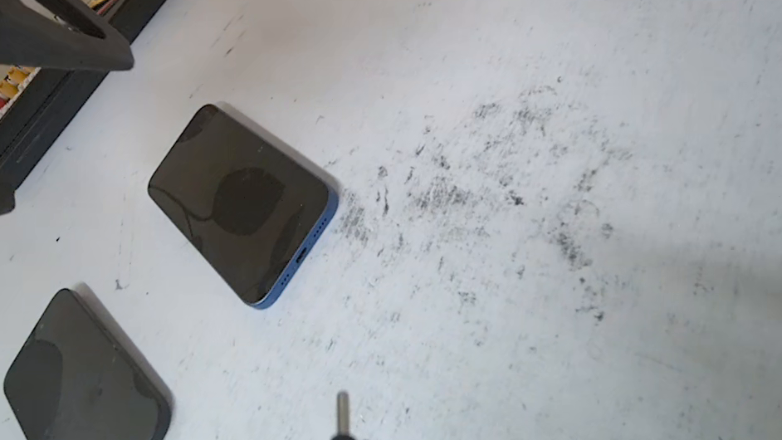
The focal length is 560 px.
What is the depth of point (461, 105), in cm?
27.9
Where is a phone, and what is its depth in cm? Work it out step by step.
Position in the image: (246, 202)
Edge pixels: (202, 254), (277, 146)
Apparent size = √((277 − 202)² + (254 − 146)²) = 131 px
Real size ≈ 7.3 cm
Distance from the camera = focal length × real size ÷ apparent size = 560 × 7.3 ÷ 131 = 31.2 cm
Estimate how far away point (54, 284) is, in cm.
40.6
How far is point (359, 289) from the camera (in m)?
0.26
